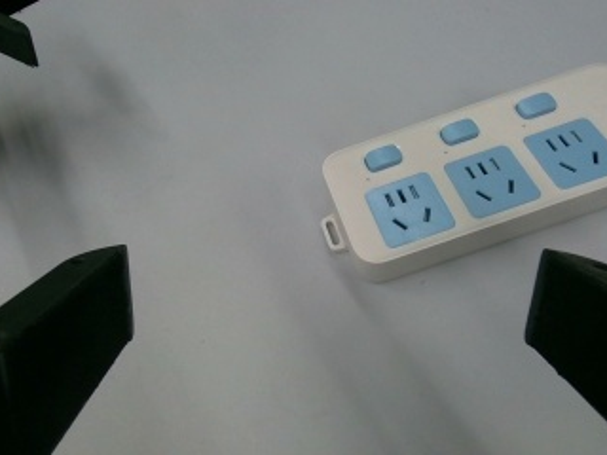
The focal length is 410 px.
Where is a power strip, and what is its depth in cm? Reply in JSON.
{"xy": [558, 148], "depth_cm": 20.0}
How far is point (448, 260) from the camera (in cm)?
21.5
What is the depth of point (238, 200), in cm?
26.0
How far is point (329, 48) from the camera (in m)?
0.306
